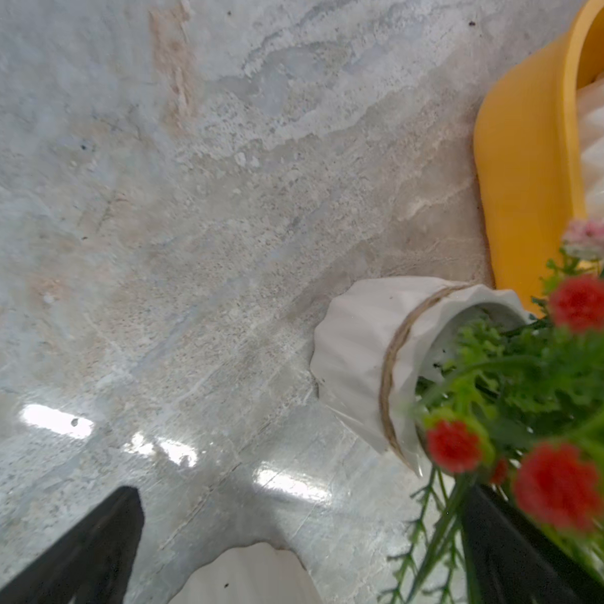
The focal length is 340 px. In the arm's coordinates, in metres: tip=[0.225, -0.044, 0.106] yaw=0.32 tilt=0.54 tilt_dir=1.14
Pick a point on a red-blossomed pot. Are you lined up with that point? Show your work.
Red-blossomed pot: pixel (372, 355)
Spot straight below the gripper: (238, 393)
Gap right in the image: about 0.046 m
Gap up in the image: about 0.027 m
Image right, in the arm's axes = (cos(yaw), sin(yaw)) = (cos(0.32), sin(0.32)) = (0.949, 0.315)
Image up, in the arm's axes = (-sin(yaw), cos(yaw)) = (-0.315, 0.949)
Move = gap right * image right + gap up * image up = 0.046 * (0.949, 0.315) + 0.027 * (-0.315, 0.949) = (0.035, 0.040) m
Target = tip + move = (0.225, -0.044) + (0.035, 0.040) = (0.260, -0.004) m
Length of the move = sqrt(0.035^2 + 0.040^2) = 0.053 m
Lined up (within 0.02 m)? 0.053 >= 0.02, so no
